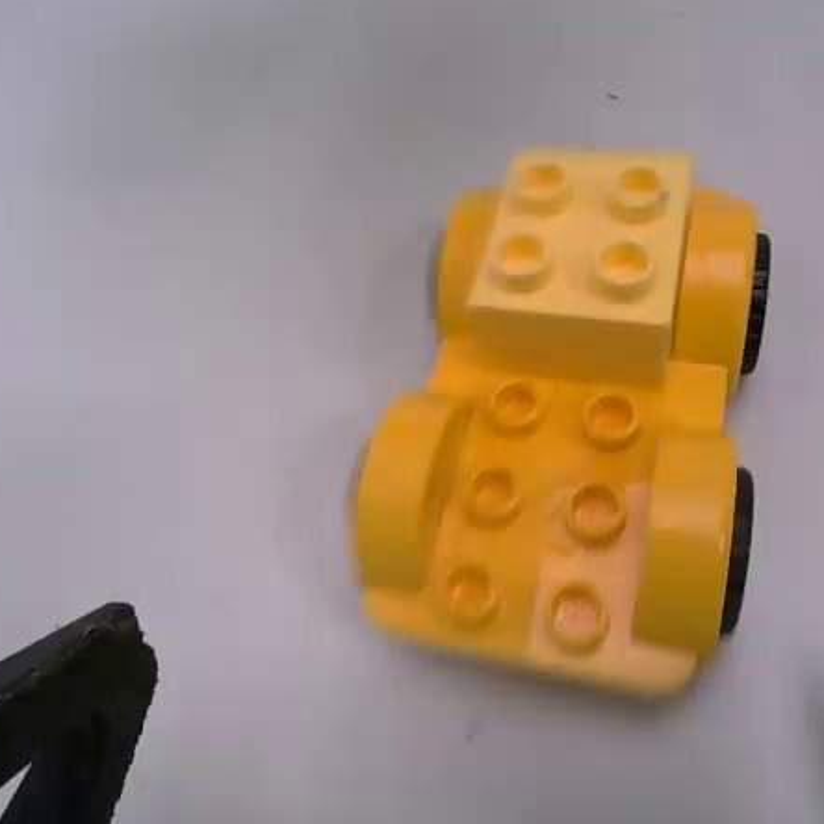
Operator: Which of the yellow wheeled chassis or the pale yellow four-stud block located at [574, 236] leaves more empty space between itself and the top of the image?
Robot: The yellow wheeled chassis.
Operator: If this photo were flipped upside down, would the yellow wheeled chassis appear above the pale yellow four-stud block located at [574, 236]?
Robot: Yes.
